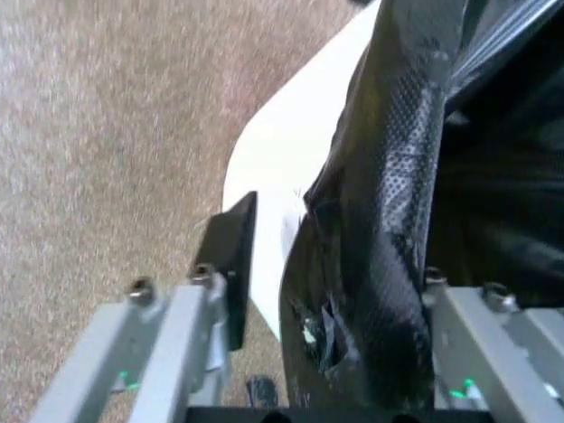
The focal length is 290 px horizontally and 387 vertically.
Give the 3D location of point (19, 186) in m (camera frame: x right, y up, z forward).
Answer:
(-0.218, 0.015, 0.241)

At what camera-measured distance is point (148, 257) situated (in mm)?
290

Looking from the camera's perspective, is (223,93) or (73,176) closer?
(73,176)

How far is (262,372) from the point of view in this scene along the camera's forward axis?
35.5 cm

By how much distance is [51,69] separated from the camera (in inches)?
9.79

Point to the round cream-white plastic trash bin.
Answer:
(282, 168)

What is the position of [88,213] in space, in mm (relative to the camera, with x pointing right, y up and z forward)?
(-176, -2, 264)

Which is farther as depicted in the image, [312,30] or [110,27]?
[312,30]

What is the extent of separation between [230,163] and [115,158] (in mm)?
113

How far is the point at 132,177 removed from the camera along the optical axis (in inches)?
11.06

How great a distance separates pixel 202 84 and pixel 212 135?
4.1 centimetres

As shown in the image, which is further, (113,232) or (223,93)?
(223,93)

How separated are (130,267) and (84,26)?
0.169m

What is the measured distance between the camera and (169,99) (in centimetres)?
29.5

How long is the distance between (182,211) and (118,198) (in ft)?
0.194

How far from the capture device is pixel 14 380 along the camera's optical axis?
0.799ft

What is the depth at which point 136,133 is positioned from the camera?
0.922ft

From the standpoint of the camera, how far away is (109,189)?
27.2 cm
